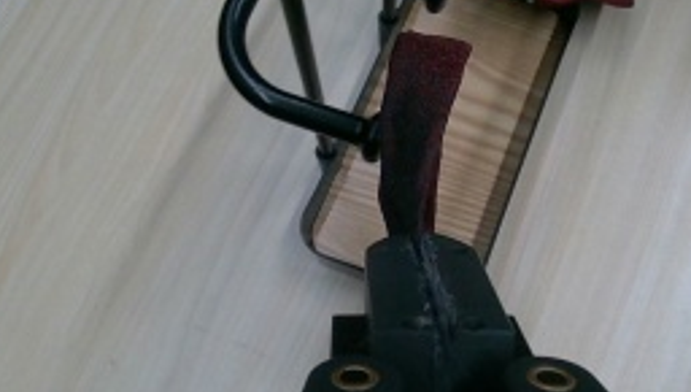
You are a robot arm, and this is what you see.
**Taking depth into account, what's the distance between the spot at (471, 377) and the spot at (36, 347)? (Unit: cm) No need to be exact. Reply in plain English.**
Best guess: 33 centimeters.

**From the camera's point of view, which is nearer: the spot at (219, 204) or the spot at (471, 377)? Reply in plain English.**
The spot at (471, 377) is closest.

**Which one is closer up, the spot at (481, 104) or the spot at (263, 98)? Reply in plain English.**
The spot at (263, 98), I think.

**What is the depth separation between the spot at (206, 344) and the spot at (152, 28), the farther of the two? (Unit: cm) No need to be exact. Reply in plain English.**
Just about 8 centimeters.

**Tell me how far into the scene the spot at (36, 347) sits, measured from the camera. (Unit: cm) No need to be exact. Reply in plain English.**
It's about 34 centimeters away.

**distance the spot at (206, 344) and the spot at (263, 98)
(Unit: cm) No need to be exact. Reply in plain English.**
~21 centimeters

